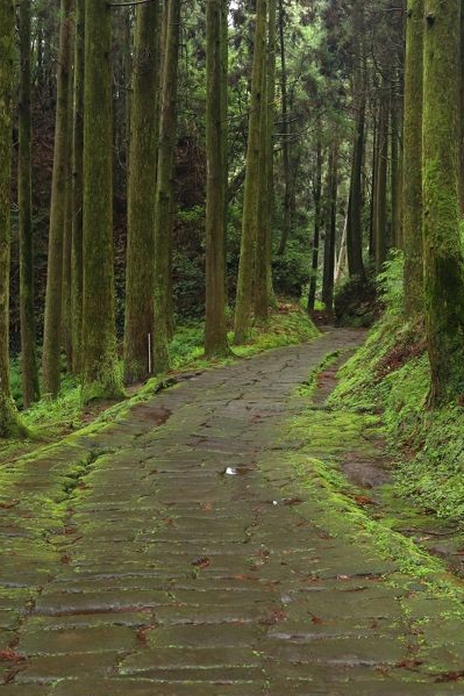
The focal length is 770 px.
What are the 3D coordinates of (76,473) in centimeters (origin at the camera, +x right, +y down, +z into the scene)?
(-140, 112, 698)

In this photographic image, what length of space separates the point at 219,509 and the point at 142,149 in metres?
8.47

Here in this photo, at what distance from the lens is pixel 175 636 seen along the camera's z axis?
12.0 feet

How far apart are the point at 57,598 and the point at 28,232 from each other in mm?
11612

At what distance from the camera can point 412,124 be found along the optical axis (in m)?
12.4

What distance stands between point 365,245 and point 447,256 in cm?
4132

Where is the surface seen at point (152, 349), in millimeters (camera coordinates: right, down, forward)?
(-1447, 9, 14039)

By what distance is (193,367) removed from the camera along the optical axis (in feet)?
51.8

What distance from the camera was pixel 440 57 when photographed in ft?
25.6

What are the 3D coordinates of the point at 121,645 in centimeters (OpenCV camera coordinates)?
(-49, 132, 353)

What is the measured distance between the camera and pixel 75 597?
4113mm

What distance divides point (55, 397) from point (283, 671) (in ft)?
40.6

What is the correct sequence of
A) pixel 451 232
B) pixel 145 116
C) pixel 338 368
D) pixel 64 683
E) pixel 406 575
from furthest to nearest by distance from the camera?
pixel 338 368
pixel 145 116
pixel 451 232
pixel 406 575
pixel 64 683

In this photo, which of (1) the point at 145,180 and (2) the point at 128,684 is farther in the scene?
(1) the point at 145,180

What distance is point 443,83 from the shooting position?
7806 mm

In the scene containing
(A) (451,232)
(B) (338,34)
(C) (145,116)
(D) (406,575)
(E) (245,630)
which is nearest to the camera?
(E) (245,630)

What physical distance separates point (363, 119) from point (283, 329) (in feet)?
41.1

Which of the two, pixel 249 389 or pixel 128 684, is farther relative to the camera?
pixel 249 389

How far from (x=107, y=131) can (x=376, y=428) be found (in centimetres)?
547

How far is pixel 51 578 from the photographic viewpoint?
4.42 m

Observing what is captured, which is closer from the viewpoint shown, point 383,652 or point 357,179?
point 383,652

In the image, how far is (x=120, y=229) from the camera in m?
31.2

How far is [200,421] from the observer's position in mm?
9923
